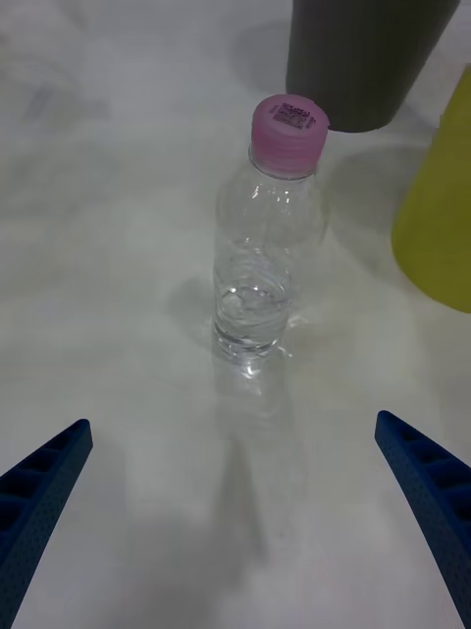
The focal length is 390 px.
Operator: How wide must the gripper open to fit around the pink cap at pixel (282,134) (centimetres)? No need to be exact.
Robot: 3 cm
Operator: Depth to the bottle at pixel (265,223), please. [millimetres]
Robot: 191 mm
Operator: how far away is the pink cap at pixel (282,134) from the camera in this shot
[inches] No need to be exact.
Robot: 6 in
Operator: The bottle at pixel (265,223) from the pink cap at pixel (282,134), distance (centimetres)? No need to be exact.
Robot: 5 cm
